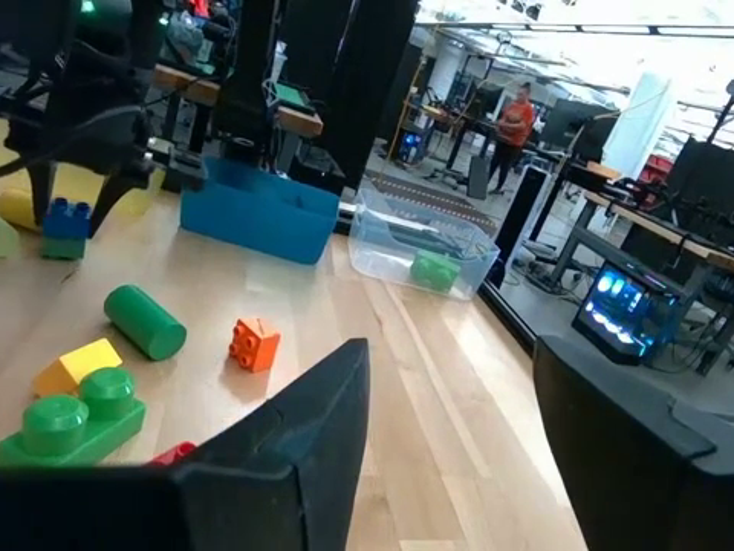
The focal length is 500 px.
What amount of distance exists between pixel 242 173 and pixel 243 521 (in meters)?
0.697

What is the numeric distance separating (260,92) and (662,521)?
2.188 feet

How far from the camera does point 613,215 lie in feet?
12.596

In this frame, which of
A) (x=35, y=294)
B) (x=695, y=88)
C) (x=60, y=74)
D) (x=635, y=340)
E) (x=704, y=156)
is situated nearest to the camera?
(x=60, y=74)

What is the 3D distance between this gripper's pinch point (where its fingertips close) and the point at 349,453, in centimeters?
3.4

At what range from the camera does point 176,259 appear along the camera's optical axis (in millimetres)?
520

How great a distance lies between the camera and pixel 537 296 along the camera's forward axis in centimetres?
385.3

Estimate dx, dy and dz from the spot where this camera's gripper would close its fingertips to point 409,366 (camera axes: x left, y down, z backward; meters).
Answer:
(-0.023, 0.068, -0.363)

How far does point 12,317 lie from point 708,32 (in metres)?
5.333

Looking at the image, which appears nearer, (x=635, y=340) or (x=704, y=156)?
(x=635, y=340)

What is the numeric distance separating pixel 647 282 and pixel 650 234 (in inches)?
22.67

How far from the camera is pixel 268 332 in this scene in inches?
15.30

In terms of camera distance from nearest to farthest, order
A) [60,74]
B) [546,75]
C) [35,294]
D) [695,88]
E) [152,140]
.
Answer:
[60,74] < [35,294] < [152,140] < [695,88] < [546,75]

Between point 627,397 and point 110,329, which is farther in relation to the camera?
point 110,329

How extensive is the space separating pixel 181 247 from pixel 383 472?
345 mm

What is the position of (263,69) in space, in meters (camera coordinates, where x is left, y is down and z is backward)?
(0.129, -0.260, -0.635)

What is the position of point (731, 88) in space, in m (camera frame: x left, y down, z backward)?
(-2.900, -1.490, -3.730)

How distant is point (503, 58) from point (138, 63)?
508.9 centimetres

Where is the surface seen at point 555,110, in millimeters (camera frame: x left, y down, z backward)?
(-1727, -1501, -4415)

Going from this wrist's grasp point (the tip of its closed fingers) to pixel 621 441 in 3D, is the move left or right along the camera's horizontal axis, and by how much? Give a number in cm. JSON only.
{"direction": "right", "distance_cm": 2.0}

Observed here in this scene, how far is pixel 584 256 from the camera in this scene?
426.5cm

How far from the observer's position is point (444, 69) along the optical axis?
4887mm

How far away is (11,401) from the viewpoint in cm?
29.3

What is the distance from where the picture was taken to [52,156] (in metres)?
0.369

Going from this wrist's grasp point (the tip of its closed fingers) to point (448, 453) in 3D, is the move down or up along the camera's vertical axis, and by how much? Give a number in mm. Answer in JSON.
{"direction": "down", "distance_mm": 116}

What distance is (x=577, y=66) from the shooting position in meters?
4.717

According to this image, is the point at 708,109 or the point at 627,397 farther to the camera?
the point at 708,109
